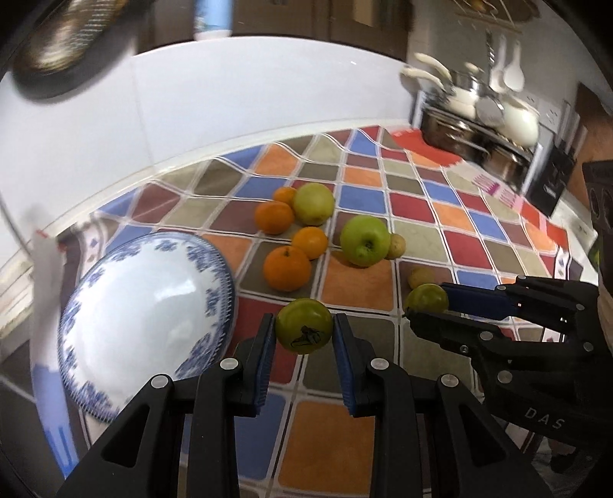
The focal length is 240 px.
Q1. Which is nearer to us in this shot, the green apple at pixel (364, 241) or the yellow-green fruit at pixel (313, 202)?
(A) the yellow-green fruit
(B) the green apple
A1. B

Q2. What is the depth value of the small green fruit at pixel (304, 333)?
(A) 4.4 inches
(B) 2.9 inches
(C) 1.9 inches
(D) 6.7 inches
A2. A

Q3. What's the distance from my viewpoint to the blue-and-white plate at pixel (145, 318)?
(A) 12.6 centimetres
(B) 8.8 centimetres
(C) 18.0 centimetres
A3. C

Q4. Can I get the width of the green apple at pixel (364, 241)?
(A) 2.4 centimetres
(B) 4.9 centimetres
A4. B

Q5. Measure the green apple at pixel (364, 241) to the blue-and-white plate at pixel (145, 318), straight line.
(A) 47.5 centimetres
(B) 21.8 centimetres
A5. B

